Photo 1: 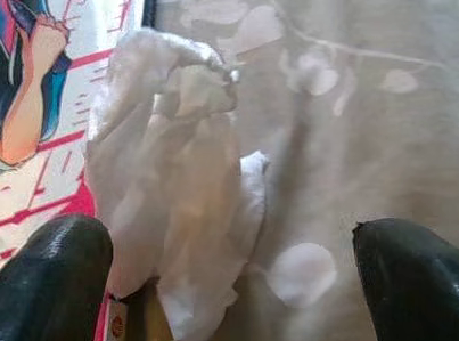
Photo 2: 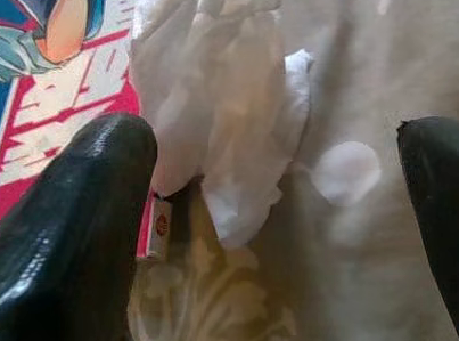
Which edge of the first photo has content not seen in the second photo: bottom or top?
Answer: top
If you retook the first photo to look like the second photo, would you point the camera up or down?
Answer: down
